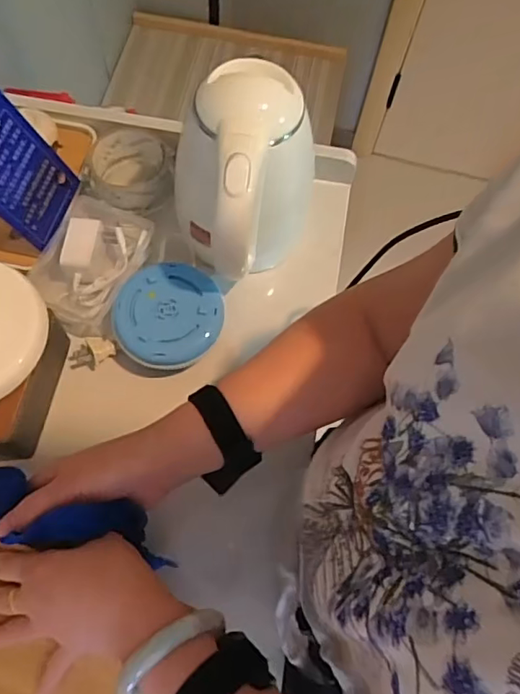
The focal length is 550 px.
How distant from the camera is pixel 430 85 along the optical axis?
4.726ft

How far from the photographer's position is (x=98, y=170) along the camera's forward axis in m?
0.637

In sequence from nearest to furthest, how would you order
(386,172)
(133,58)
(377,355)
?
(377,355)
(133,58)
(386,172)

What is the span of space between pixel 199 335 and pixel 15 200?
22.1 centimetres

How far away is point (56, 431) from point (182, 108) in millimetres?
920

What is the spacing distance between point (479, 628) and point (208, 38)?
1253mm

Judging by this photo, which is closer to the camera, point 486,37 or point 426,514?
point 426,514

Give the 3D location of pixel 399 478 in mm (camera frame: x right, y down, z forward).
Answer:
(65, 61, 260)

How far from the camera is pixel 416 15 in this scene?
1.260 m

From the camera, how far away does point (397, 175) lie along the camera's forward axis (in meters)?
1.650

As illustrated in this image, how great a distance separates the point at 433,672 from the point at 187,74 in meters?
1.244

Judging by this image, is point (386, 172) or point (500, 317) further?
point (386, 172)

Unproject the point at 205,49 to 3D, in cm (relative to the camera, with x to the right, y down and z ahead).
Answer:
(-11.8, -63.9, 118.0)

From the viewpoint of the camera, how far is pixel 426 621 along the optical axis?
0.216 m

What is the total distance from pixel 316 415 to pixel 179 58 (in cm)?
104.3

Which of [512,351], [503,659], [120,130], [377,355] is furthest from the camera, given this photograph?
[120,130]

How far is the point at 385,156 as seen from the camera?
1.599m

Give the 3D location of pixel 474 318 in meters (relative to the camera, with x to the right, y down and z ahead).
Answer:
(0.093, -0.012, 0.243)

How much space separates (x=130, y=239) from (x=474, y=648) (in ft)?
1.713

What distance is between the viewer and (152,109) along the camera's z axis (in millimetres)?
1211

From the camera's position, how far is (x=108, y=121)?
2.063 feet

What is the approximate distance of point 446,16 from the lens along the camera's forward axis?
1.295 m

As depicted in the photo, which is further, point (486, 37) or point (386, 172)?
point (386, 172)
